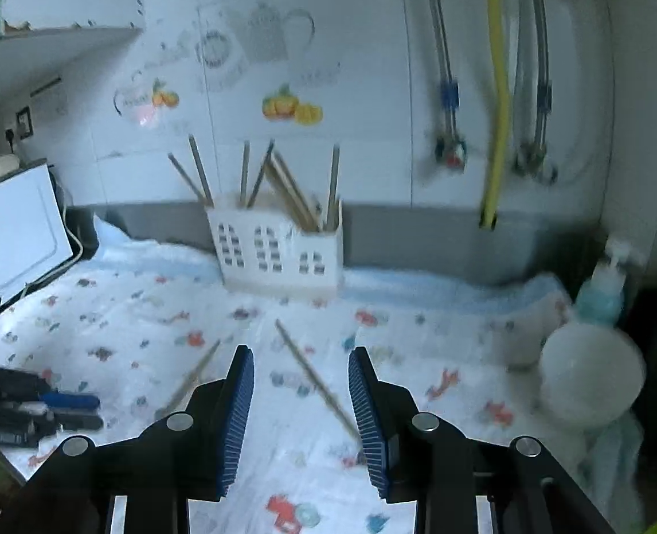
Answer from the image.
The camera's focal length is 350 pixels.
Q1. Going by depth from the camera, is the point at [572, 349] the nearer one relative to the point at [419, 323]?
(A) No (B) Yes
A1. B

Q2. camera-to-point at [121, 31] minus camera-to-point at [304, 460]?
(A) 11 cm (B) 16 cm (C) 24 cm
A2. B

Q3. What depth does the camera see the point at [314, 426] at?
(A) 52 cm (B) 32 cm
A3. B

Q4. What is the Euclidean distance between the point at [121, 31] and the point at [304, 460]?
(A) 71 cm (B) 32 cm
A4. A

